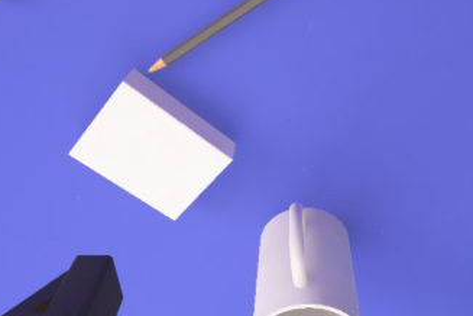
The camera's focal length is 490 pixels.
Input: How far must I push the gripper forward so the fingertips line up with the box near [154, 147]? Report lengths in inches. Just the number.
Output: 9.7
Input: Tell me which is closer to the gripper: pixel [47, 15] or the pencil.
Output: pencil
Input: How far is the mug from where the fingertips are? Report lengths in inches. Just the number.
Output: 10.3
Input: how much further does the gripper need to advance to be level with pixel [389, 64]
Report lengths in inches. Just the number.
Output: 10.7
